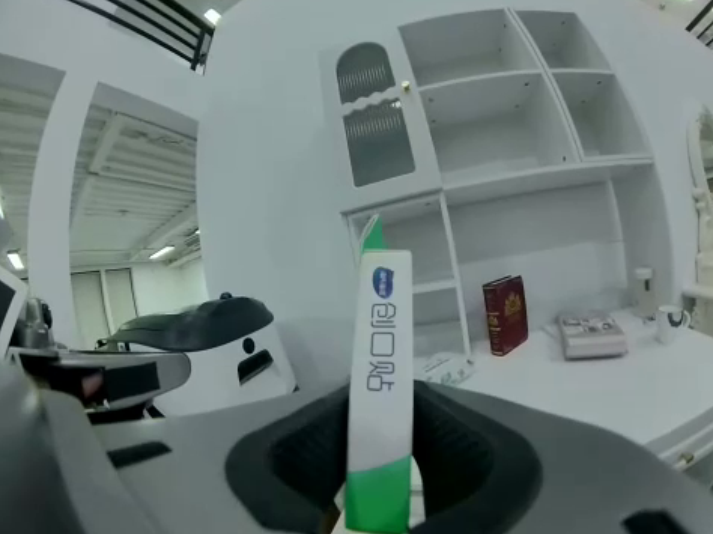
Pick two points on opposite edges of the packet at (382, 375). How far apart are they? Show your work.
True size ~ 2.6 cm
Endpoints: (351, 374), (413, 376)
Apparent size = sqrt((413 - 351)**2 + (376 - 374)**2) = 62 px
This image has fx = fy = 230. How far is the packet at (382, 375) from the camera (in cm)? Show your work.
Depth = focal length * true size / apparent size = 230 * 2.6 / 62 = 9.6 cm
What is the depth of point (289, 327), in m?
1.082
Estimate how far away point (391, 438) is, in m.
0.079
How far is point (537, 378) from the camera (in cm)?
47.2
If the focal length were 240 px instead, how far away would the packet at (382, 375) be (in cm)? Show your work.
Depth = focal length * true size / apparent size = 240 * 2.6 / 62 = 10.1 cm
